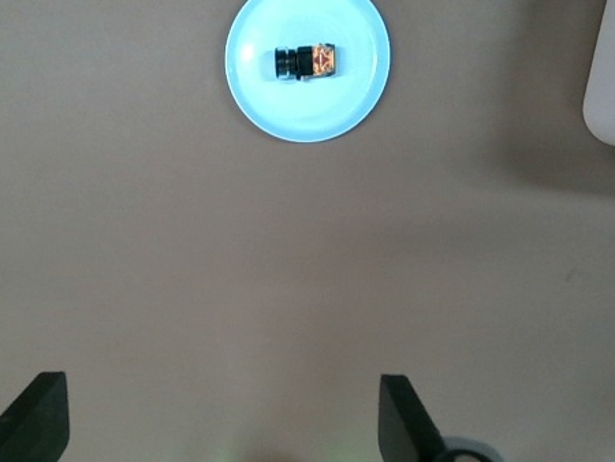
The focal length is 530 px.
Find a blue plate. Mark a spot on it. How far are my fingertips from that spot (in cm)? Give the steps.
Where the fingertips would meet: pixel (223, 402), depth ≈ 16.4 cm
Blue plate: pixel (302, 8), depth ≈ 59.7 cm
Ahead = object depth - fingertip depth = 59.7 - 16.4 = 43.3 cm
Right of the fingertips ≈ 6.2 cm
Down from the fingertips ≈ -28.1 cm
Total distance = √(ahead² + right² + down²) = √(43.3² + 6.2² + (-28.1)²) = 52.0 cm
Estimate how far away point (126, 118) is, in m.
0.648
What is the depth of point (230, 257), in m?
0.675
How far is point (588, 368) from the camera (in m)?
0.666
